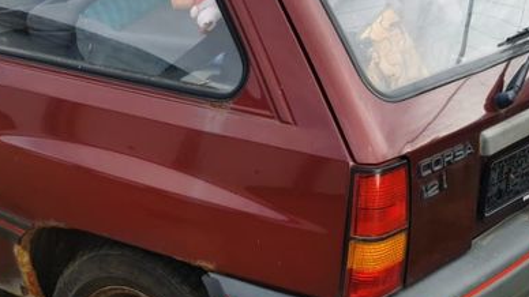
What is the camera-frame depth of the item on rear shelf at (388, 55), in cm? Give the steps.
Opposite edges: (381, 10), (413, 83)
Real size across the line of sight ~ 19.7 cm
Size in the image = sqrt((413 - 381)**2 + (83 - 10)**2) = 80 px
Focal length ~ 1030 px
Distance = focal length * real size / size in the image = 1030 * 19.7 / 80 = 253.6 cm
